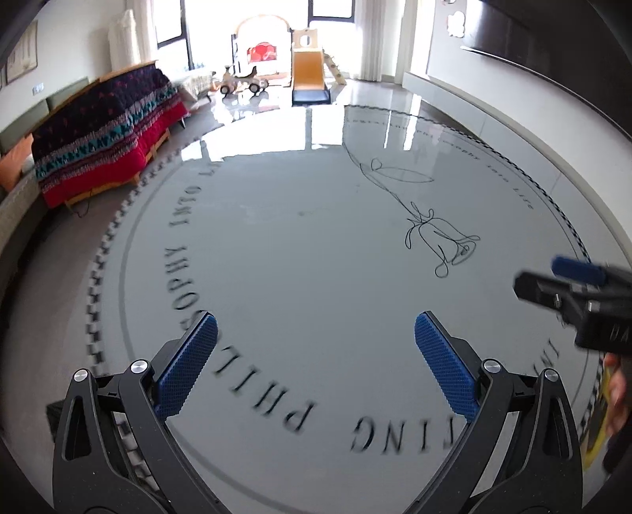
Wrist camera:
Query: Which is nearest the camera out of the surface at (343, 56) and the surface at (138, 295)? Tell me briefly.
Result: The surface at (138, 295), by the look of it.
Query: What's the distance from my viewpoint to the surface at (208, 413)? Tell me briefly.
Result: Around 12.6 centimeters.
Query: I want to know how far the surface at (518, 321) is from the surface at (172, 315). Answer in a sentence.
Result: They're about 31.6 centimeters apart.
